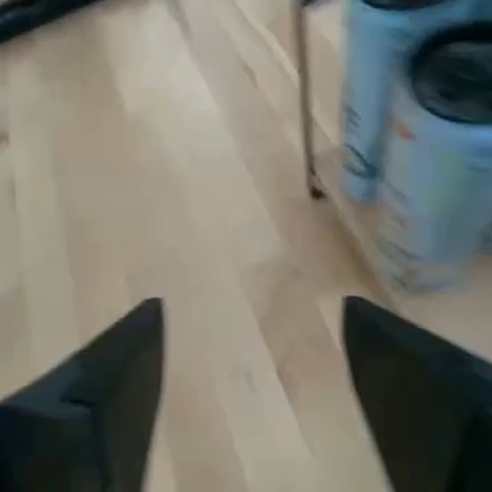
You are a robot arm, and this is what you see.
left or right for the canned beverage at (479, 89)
Right
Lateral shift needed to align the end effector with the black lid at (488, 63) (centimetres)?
Right by 10.3 centimeters
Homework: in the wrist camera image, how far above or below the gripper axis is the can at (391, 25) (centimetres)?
Up by 7.8 centimeters
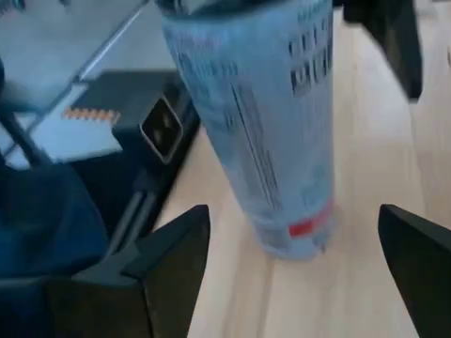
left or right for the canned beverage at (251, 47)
Left
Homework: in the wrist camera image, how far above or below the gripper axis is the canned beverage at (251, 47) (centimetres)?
Up by 5.7 centimeters
